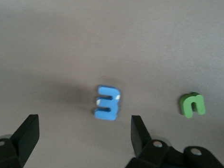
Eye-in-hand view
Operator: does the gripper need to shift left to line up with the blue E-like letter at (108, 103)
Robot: no
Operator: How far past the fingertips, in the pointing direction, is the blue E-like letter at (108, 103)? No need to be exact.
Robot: Roughly 4 cm ahead of the tips.
